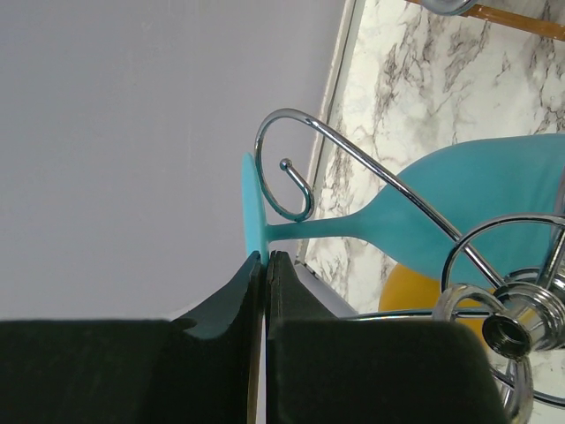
Q1. Does the spot at pixel <56, 258> lie beyond 0.91 m of the camera? Reply YES or NO.
A1. NO

Q2. distance the spot at pixel <390, 79> and the spot at pixel <393, 237>
A2. It's about 0.393 m.

Q3. Of the spot at pixel <304, 199> and the spot at pixel <393, 237>, which has the smaller depth?
A3. The spot at pixel <393, 237> sits closer.

